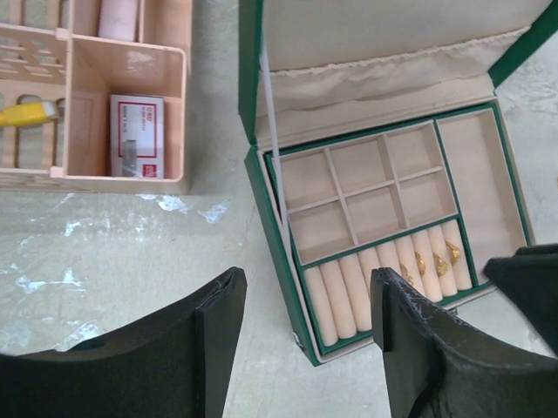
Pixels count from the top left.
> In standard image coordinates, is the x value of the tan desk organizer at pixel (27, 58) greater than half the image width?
No
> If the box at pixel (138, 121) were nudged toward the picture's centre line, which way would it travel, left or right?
Right
